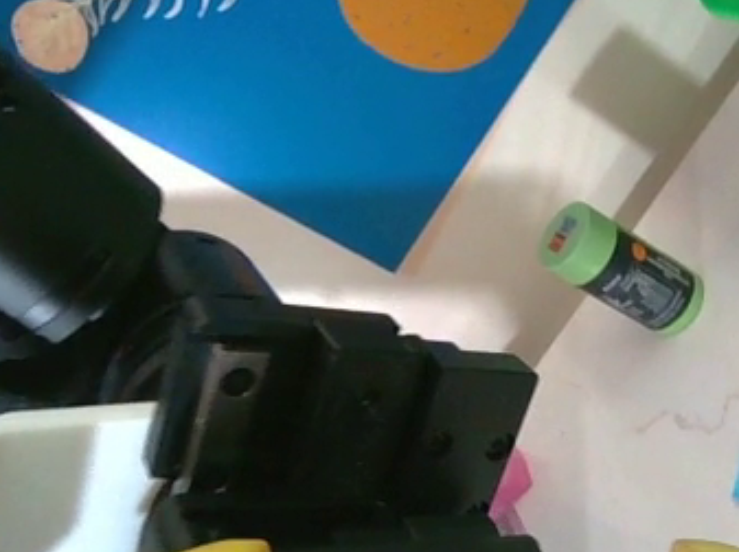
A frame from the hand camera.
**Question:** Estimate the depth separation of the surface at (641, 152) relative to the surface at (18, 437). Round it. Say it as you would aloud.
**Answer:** Fifty-seven centimetres.

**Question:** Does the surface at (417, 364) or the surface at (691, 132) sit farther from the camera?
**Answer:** The surface at (691, 132).

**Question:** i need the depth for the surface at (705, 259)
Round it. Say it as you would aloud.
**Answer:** Fifty-eight centimetres.

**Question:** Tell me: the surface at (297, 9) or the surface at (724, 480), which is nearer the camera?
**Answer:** The surface at (724, 480).

